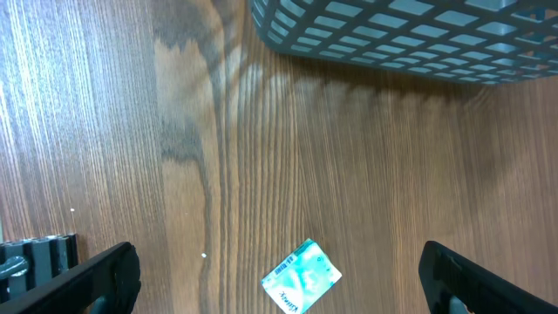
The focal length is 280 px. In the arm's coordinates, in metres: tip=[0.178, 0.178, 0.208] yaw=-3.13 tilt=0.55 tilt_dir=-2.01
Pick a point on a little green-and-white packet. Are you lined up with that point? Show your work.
Little green-and-white packet: pixel (301, 276)
Where the gripper would land: (226, 193)
Gap right in the picture ≈ 0.079 m
Gap up in the picture ≈ -0.089 m
Picture right, in the arm's axes = (cos(yaw), sin(yaw)) = (cos(-3.13), sin(-3.13)) = (-1.000, -0.012)
Picture up, in the arm's axes = (-sin(yaw), cos(yaw)) = (0.012, -1.000)
Move = gap right × picture right + gap up × picture up = 0.079 × (-1.000, -0.012) + (-0.089) × (0.012, -1.000) = (-0.080, 0.088) m
New position = tip + move = (0.178, 0.178) + (-0.080, 0.088) = (0.098, 0.266) m
Length of the move = √((-0.080)² + 0.088²) = 0.119 m
Lined up (within 0.02 m)? 0.119 ≥ 0.02, so no
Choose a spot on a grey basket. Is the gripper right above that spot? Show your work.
Grey basket: pixel (392, 36)
Where the gripper would land: (226, 193)
Gap right in the picture ≈ 0.120 m
Gap up in the picture ≈ 0.135 m
Picture right, in the arm's axes = (cos(yaw), sin(yaw)) = (cos(-3.13), sin(-3.13)) = (-1.000, -0.012)
Picture up, in the arm's axes = (-sin(yaw), cos(yaw)) = (0.012, -1.000)
Move = gap right × picture right + gap up × picture up = 0.120 × (-1.000, -0.012) + 0.135 × (0.012, -1.000) = (-0.118, -0.136) m
New position = tip + move = (0.178, 0.178) + (-0.118, -0.136) = (0.060, 0.042) m
Length of the move = √((-0.118)² + (-0.136)²) = 0.180 m
Lined up (within 0.02 m)? 0.180 ≥ 0.02, so no
